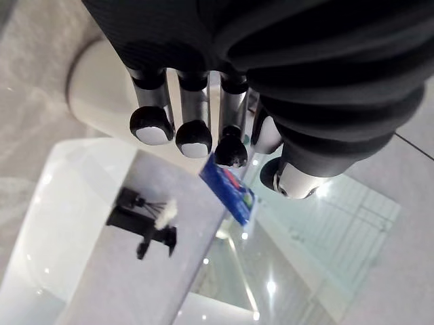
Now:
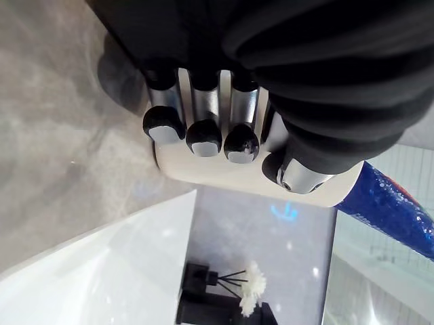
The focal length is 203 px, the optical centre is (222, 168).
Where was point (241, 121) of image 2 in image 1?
moved
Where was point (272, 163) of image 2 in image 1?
on the gripper
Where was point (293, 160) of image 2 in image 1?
on the gripper
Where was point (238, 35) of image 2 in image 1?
on the gripper
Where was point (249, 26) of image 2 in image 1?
on the gripper
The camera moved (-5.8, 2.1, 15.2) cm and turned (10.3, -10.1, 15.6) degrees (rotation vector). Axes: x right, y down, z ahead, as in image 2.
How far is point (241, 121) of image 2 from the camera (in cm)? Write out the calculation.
In image 1: it moved, so can't triangulate
Estimated depth: about 12.1 cm
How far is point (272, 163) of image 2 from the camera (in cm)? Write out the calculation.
In image 1: it moves with the camera, so can't triangulate
Estimated depth: about 11.5 cm
